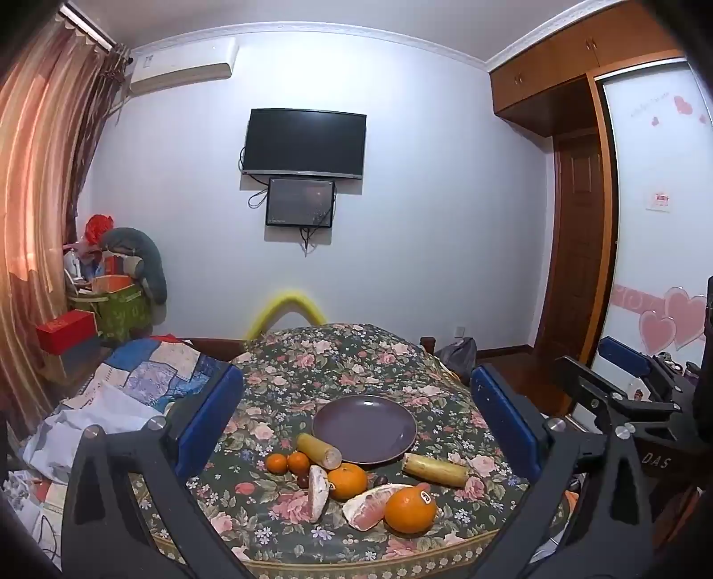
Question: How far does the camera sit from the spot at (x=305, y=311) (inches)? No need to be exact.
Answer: about 68in

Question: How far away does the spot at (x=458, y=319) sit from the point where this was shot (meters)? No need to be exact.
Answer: about 2.00m

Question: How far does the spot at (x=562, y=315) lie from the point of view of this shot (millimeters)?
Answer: about 1797mm

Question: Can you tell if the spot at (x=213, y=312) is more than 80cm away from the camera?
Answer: yes

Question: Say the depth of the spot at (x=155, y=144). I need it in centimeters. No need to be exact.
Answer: about 130cm

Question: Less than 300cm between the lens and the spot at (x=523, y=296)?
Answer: yes

